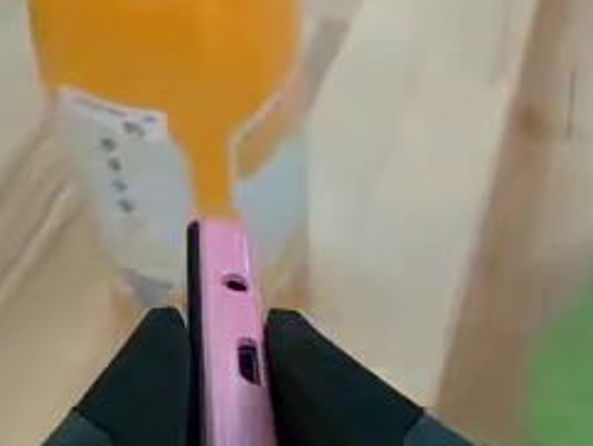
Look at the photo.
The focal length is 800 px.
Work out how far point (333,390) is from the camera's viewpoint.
around 82 mm
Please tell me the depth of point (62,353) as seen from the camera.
around 328 mm
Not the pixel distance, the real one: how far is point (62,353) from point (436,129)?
around 208 mm
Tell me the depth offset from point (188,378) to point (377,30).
around 372 mm
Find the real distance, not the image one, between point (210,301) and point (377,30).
around 380 mm
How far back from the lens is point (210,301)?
around 98 mm
